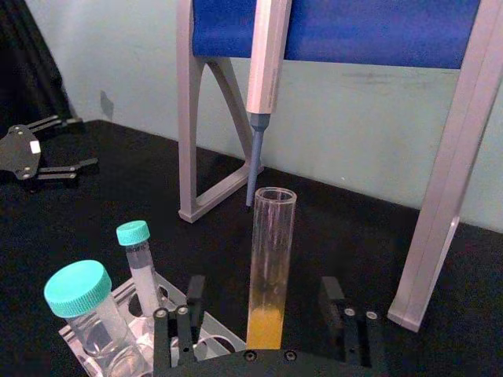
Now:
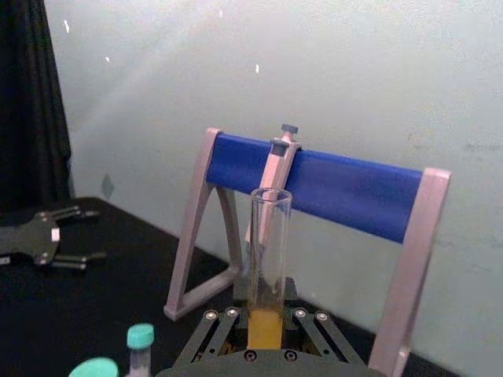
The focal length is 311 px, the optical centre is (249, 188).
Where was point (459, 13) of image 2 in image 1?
out of view
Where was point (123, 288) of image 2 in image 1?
[135, 200]
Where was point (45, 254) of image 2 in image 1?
[27, 168]
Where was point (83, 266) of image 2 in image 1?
[73, 175]
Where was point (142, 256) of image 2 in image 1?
[152, 167]
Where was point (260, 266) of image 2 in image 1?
moved
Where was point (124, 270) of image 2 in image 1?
[135, 183]
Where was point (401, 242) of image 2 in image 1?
[460, 67]
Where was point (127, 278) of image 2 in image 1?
[139, 190]
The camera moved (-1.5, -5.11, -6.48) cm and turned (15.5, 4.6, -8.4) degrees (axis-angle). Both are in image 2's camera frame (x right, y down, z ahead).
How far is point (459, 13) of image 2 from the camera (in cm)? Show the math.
In image 1: out of view, so can't triangulate
Estimated depth ≈ 32.2 cm
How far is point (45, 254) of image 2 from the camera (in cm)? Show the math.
In image 1: (27, 168)
Lens distortion: small
Without the rotation = (27, 168) rotated by (-15.5, -4.6, 8.4) degrees = (-15, 217)
Disparity in x = -15 - 45 = -60 px
Pixels from centre = -15 - 249 = -264 px
Depth = (focal length × move right - pixels from centre × move ahead) / disparity = (311 × (-1.5) - (-264) × (-6.48)) / (-60) = (-466.5 - 1710.72) / (-60) = -2177.22 / (-60) = 36.3 cm
